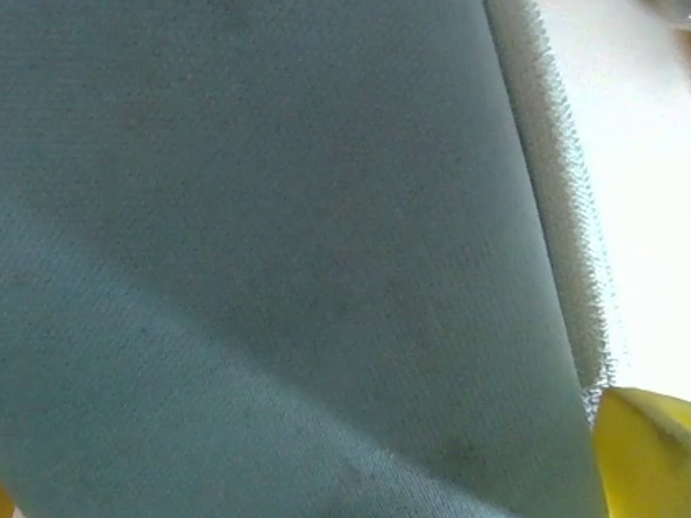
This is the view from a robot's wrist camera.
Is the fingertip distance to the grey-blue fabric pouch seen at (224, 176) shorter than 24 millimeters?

Nope.

